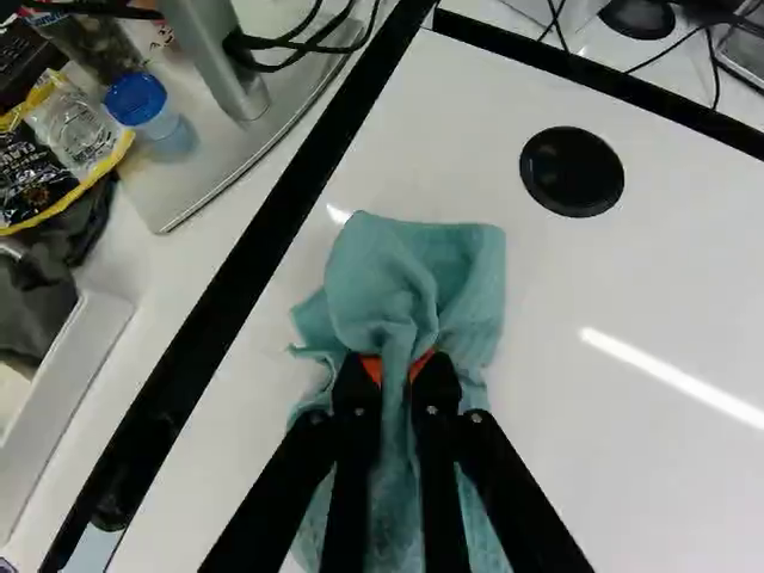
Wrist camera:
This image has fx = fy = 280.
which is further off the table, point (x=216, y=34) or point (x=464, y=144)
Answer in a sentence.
Point (x=216, y=34) is higher.
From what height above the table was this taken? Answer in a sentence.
It's 0.21 meters up.
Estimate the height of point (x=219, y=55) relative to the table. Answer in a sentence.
It's 0.03 meters up.
